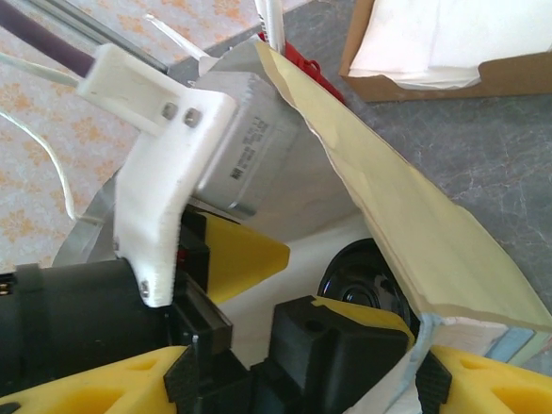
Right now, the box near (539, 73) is 31cm from the gripper tips.
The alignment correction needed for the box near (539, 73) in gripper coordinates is 19cm right and 5cm up.
